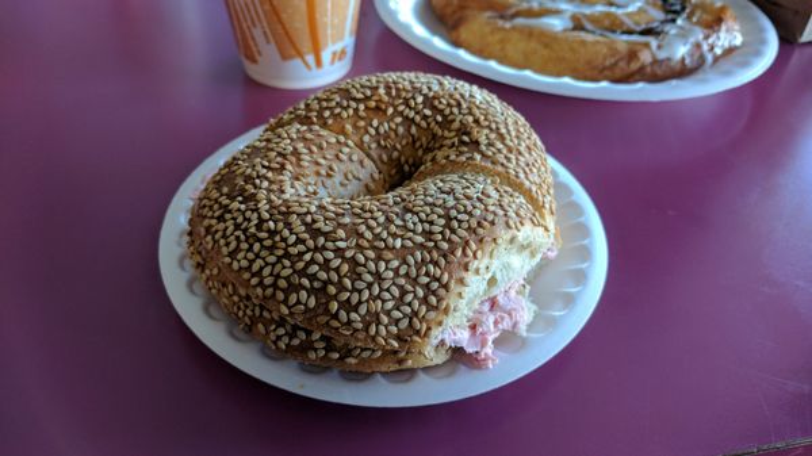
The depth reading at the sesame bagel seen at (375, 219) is 31.2 centimeters.
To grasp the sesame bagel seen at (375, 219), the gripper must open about 11.8 centimeters.
